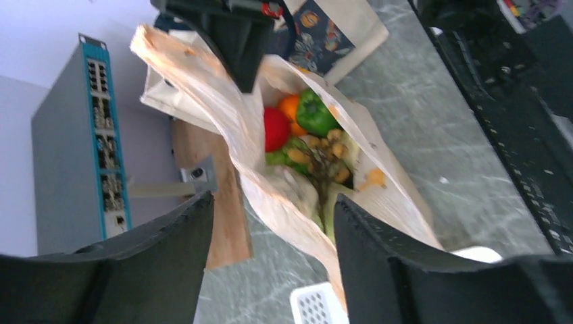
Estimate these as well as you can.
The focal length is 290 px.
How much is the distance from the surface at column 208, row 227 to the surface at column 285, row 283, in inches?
Best guess: 19.0 in.
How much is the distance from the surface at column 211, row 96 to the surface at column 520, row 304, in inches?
Best guess: 10.3 in.
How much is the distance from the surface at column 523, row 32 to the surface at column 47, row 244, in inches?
Best guess: 32.6 in.
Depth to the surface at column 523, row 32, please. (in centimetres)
I'd say 39.0 cm.
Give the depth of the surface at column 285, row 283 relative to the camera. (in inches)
Somewhere near 22.5 in.
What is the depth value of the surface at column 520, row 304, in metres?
Somewhere near 0.036 m.
